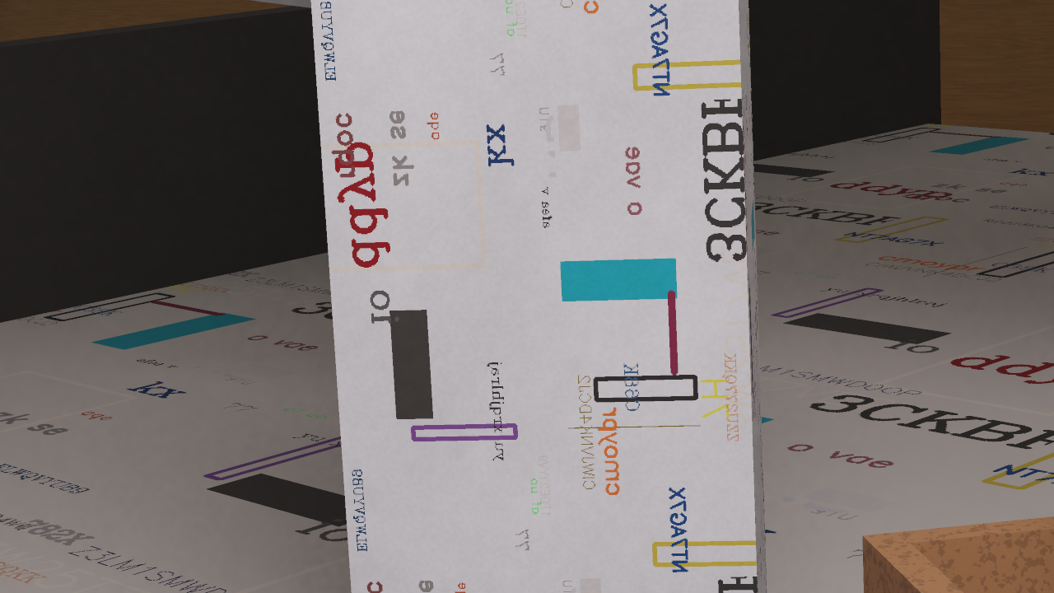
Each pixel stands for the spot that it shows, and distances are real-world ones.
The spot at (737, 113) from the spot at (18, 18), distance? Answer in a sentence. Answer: They're about 4.355 meters apart.
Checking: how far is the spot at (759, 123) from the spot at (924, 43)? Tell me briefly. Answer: About 0.144 meters, straight-line.
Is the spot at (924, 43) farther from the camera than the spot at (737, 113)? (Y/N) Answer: Y
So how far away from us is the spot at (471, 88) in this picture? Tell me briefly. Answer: About 0.411 meters from the camera.
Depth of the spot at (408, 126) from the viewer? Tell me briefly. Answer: Roughly 0.414 meters from the viewpoint.
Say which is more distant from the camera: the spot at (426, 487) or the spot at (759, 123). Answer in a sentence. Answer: It would be the spot at (759, 123).
